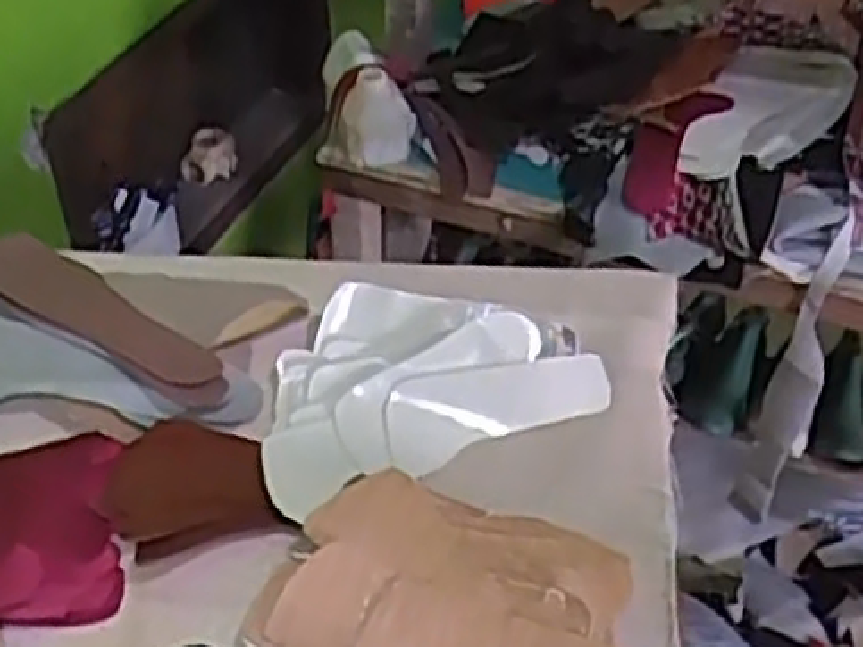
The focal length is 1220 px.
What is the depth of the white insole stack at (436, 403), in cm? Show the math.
Edge pixels: (264, 483), (601, 359)
Actual span: about 25.7 cm
Apparent span = sqrt((601 - 264)^2 + (483 - 359)^2) = 359 px
Distance = focal length * actual span / apparent span = 1220 * 25.7 / 359 = 87.3 cm
